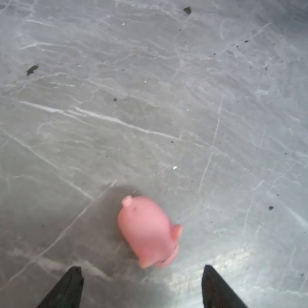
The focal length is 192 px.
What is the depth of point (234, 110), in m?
0.163
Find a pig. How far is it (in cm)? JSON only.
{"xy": [148, 232], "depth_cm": 11.5}
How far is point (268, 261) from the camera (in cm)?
14.6
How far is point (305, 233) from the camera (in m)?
0.153
